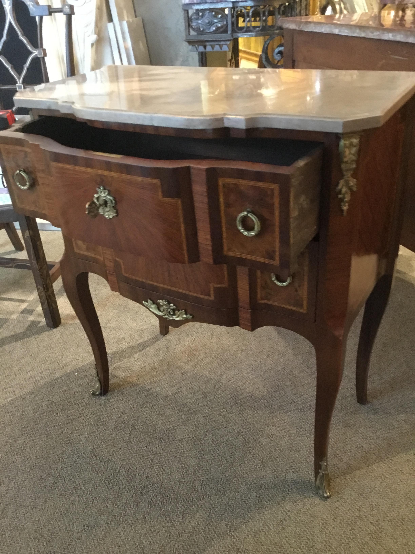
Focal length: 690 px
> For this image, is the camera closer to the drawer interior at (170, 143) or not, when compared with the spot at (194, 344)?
yep
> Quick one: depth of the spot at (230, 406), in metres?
1.729 metres
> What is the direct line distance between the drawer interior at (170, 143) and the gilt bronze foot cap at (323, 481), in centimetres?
79.2 centimetres
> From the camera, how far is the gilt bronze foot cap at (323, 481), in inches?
57.8 inches
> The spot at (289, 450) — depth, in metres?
1.595 metres
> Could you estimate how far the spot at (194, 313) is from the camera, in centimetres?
138.2 centimetres
